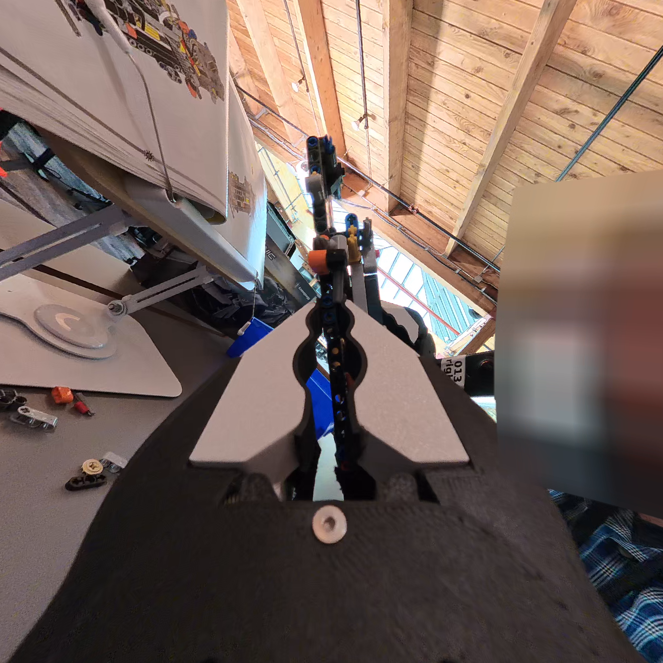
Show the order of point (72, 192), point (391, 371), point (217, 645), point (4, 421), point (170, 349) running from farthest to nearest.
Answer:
point (72, 192), point (170, 349), point (4, 421), point (391, 371), point (217, 645)

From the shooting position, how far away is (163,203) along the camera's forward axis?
0.192m

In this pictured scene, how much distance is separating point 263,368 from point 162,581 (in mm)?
54

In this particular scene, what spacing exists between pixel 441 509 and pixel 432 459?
0.043 feet

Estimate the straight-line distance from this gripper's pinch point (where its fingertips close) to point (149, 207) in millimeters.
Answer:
152

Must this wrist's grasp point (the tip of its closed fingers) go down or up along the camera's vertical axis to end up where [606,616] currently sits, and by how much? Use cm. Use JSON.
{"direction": "down", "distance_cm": 5.9}

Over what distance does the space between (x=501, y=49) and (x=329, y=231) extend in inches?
126.88

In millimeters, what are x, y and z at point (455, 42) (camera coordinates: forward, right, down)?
(2358, 1055, -2445)

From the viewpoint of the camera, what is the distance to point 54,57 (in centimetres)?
13.1

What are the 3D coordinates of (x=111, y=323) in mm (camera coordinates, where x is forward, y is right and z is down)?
(350, -277, -10)

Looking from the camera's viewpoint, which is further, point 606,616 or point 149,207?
point 149,207

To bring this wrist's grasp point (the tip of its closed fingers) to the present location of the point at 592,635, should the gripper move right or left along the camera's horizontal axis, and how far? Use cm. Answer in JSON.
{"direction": "right", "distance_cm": 3.8}

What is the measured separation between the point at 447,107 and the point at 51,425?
149.68 inches

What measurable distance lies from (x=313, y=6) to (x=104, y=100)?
438.8 cm

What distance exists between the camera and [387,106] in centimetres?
301.3

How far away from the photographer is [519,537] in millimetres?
51

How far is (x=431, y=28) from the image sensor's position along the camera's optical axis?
95.34 inches

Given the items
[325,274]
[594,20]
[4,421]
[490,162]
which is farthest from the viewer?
[490,162]

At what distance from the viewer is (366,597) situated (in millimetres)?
41

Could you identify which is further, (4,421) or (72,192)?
(72,192)

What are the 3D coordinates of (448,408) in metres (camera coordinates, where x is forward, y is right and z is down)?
(0.076, 0.032, 0.021)

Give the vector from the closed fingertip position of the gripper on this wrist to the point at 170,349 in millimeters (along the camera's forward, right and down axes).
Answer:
(283, -251, 44)

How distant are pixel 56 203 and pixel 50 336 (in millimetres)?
3700

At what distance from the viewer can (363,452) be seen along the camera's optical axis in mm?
71

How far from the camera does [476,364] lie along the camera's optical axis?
286 millimetres

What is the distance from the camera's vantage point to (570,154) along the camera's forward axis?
2334 mm

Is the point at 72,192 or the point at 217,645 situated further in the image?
the point at 72,192
